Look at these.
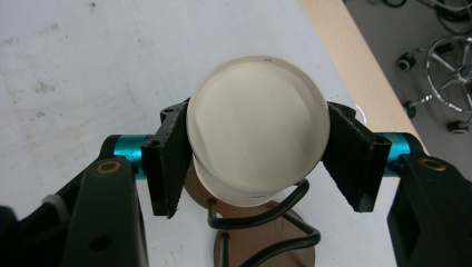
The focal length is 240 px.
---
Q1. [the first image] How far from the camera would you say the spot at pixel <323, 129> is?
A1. about 9.8 centimetres

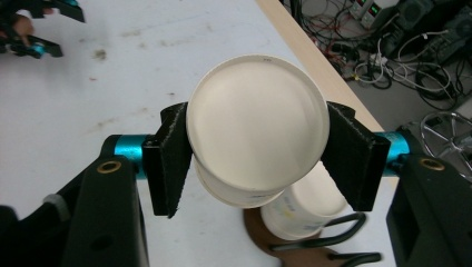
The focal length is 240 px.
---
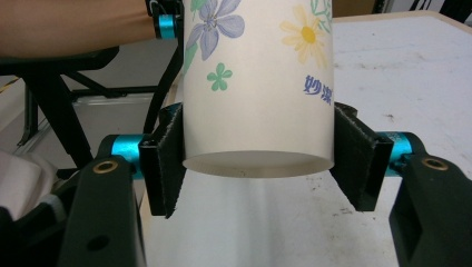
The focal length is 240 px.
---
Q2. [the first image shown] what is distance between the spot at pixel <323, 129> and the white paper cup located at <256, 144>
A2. about 2.8 centimetres

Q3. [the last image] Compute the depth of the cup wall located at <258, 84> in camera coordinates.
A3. about 6.7 centimetres

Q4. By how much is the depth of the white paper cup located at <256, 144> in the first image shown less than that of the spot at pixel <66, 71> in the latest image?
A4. 28.9 centimetres

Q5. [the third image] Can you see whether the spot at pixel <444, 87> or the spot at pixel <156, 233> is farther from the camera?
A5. the spot at pixel <444, 87>

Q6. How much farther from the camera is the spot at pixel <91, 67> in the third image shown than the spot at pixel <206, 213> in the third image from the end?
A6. 11.1 centimetres

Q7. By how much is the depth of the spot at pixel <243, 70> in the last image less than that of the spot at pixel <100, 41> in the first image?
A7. 21.9 centimetres

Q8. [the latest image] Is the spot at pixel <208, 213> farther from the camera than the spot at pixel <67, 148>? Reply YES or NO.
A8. NO

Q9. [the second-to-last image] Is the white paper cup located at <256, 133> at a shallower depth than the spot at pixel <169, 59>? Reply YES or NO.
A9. YES

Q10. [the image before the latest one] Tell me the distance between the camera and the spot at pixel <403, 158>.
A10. about 7.4 centimetres

